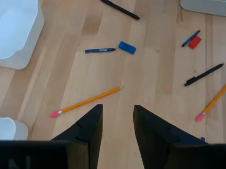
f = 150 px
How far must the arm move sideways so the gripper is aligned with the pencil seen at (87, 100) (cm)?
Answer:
Left by 5.6 cm
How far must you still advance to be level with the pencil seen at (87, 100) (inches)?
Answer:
10.1 in
